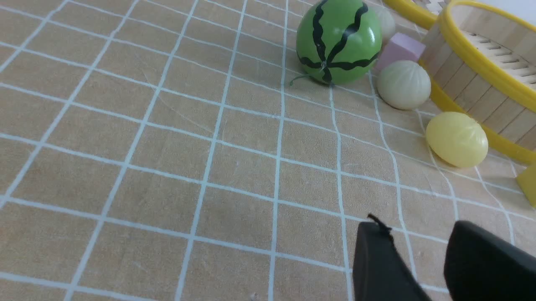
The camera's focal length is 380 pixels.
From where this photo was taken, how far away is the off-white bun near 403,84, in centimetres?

about 36.2 cm

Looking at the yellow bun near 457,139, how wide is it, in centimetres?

about 5.4 cm

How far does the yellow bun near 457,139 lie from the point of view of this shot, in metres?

about 0.322 m

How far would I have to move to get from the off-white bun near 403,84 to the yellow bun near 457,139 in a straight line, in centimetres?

about 7.4 cm

